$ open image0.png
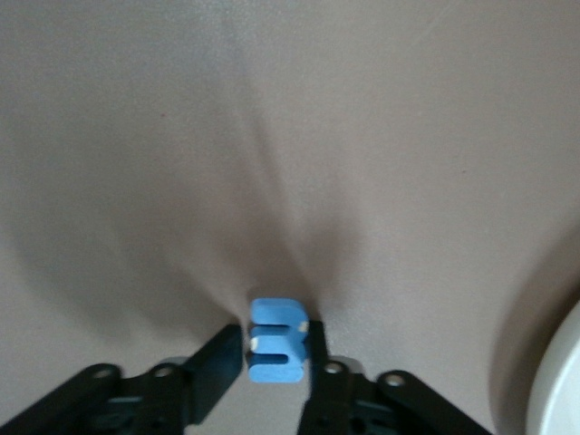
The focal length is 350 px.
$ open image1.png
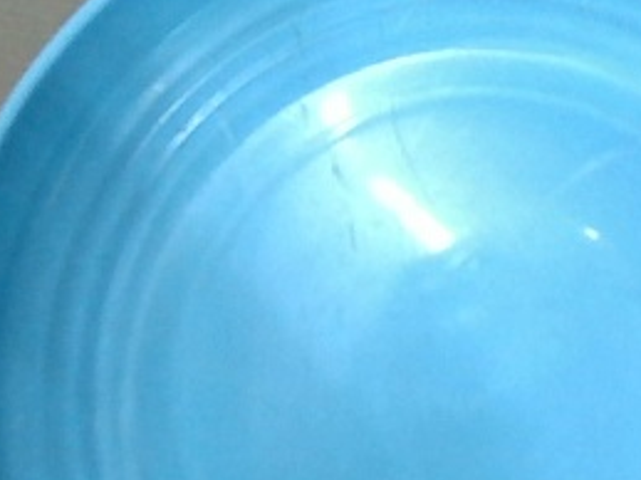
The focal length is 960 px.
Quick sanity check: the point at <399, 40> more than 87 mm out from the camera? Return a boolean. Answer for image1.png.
True
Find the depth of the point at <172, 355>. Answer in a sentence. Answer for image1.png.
It's 195 mm away.
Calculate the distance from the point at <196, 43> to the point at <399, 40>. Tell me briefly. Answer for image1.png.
Close to 39 mm.
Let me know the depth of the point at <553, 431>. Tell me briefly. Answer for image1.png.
Estimated at 182 mm.
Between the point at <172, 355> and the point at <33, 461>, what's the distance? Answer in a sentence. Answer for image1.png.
The distance is about 33 mm.
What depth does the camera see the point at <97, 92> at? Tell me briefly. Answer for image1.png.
Looks like 188 mm.
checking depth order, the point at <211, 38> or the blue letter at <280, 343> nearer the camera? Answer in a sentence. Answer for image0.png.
I'd say the point at <211, 38>.
